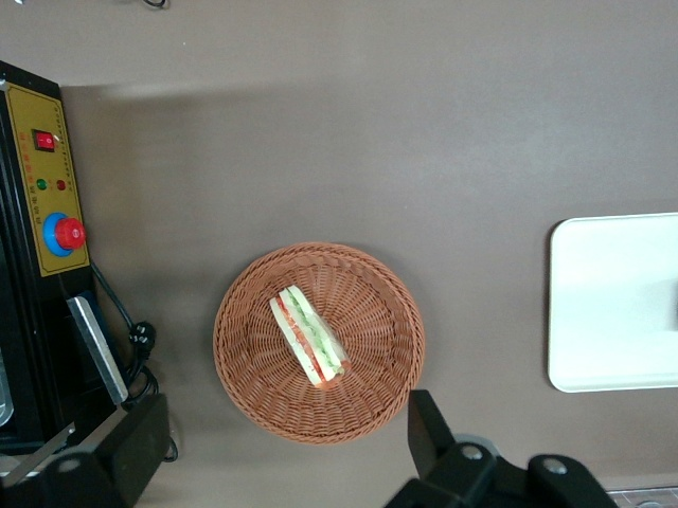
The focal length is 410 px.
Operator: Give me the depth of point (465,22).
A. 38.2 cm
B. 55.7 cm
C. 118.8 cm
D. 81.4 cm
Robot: B
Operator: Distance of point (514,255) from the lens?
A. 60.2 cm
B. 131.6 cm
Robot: A
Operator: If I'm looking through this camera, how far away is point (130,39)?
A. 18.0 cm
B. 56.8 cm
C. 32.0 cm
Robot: B
